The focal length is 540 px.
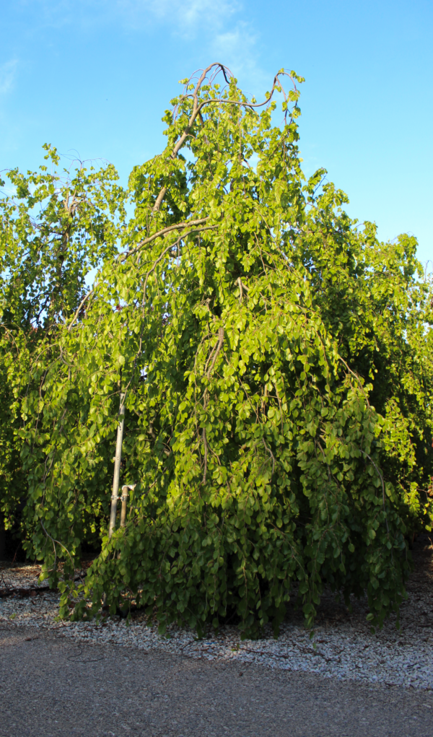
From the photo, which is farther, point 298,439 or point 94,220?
point 94,220

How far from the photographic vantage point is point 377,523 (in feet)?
12.0

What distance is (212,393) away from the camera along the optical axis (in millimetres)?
3912

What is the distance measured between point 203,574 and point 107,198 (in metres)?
4.66

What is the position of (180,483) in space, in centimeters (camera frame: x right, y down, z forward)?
(-26, 82, 390)

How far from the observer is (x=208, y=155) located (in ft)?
15.8

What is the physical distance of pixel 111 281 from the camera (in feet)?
13.2

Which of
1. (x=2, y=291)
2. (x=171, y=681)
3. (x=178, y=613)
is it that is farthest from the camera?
(x=2, y=291)

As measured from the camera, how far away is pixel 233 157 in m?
4.44

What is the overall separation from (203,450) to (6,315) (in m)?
3.43

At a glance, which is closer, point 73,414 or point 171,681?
point 171,681

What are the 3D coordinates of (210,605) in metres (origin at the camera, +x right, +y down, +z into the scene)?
(-0.04, 1.59, 3.64)

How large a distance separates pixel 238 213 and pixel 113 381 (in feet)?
4.98

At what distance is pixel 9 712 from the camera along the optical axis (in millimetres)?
2836

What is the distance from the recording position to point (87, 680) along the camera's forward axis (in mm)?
3301

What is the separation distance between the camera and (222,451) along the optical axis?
12.6ft

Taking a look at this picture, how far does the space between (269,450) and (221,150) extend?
8.98ft

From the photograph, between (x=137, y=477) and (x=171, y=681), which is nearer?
(x=171, y=681)

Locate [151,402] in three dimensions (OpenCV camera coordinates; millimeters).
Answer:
(-495, 257, 4121)

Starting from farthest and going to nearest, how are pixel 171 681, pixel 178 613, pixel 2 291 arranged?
pixel 2 291
pixel 178 613
pixel 171 681

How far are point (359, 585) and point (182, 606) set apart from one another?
1331 mm

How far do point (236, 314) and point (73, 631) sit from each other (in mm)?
2818

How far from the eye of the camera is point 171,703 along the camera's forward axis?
9.84ft
